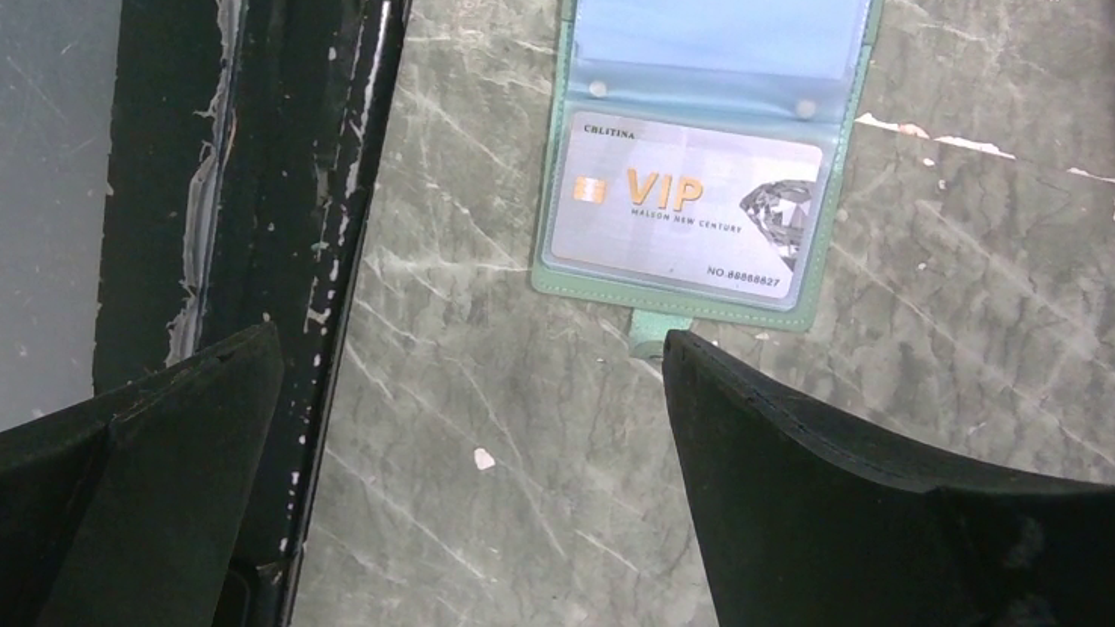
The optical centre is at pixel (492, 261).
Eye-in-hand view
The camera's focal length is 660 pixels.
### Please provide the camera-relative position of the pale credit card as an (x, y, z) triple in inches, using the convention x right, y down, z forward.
[2.7, -0.8, 9.2]

